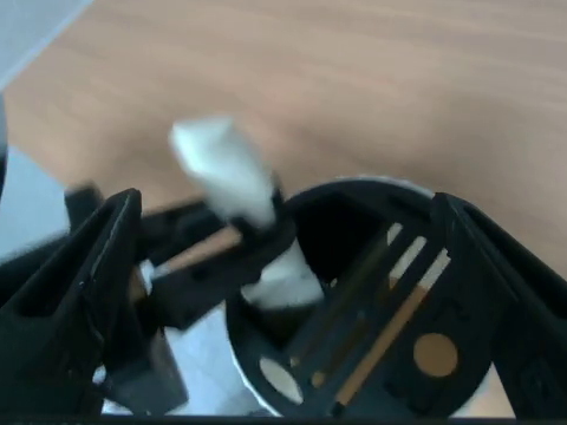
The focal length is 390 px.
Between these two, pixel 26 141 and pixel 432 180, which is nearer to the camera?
pixel 432 180

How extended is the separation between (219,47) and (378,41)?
0.879ft

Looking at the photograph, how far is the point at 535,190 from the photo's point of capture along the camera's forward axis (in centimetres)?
39.7

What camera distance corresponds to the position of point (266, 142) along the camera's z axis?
51.7 cm

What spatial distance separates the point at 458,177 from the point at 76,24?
2.940ft

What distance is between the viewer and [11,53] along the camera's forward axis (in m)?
0.802

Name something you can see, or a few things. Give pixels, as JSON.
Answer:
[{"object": "white handle", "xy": [227, 171]}]

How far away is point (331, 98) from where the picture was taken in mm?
526

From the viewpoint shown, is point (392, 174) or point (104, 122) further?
point (104, 122)

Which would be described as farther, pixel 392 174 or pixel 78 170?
pixel 78 170

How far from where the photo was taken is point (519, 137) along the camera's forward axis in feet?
1.407

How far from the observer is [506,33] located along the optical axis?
50.7 cm

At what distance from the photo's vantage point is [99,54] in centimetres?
75.8

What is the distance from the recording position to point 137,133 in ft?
1.966

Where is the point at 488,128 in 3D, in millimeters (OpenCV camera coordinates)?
(228, -95, 444)

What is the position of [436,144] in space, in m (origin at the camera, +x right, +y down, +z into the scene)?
(0.173, -0.078, 0.450)

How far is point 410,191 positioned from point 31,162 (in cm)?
66.6

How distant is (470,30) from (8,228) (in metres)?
1.098
